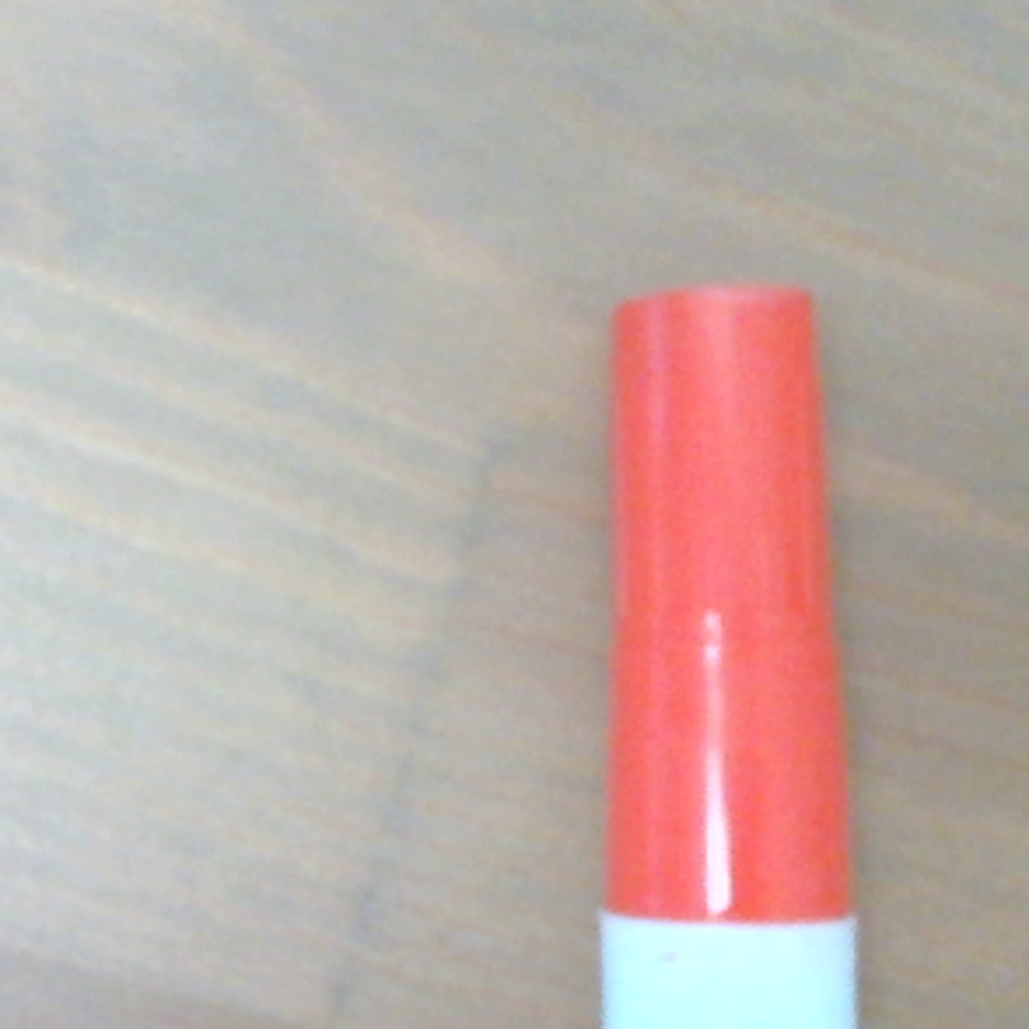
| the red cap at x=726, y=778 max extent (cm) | 4.0 |
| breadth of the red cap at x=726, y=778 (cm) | 1.3 |
